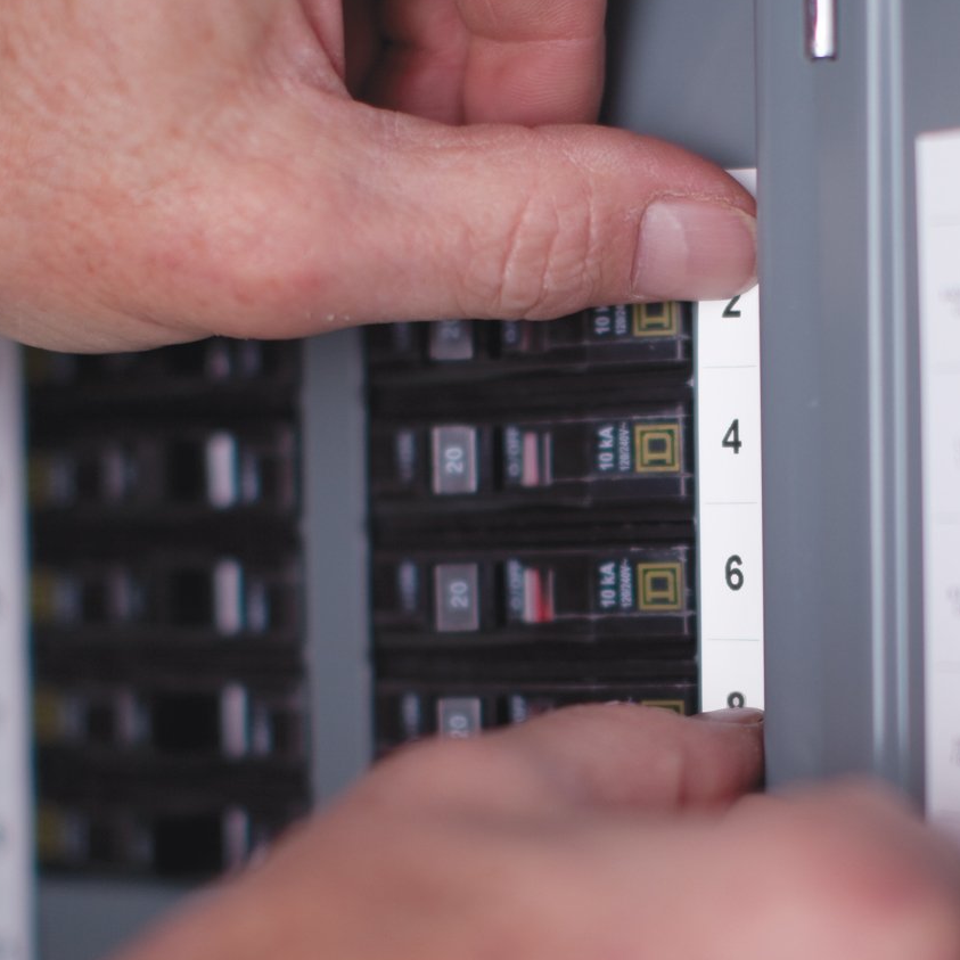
The white paper label card at pixel (730, 499) appears at a camera distance of thirty centimetres.
